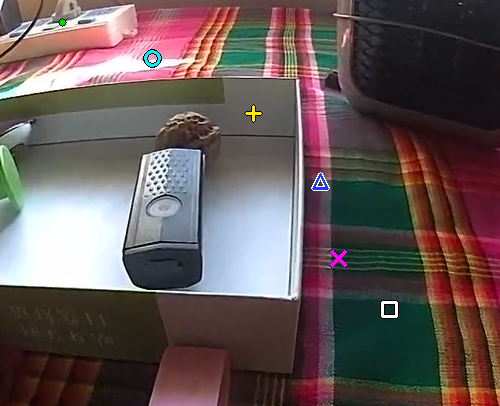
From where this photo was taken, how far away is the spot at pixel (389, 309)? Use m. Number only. 0.16
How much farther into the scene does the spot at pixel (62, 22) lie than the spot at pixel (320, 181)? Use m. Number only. 0.22
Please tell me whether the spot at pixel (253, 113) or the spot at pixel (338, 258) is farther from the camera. spot at pixel (253, 113)
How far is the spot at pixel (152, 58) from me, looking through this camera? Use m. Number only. 0.38
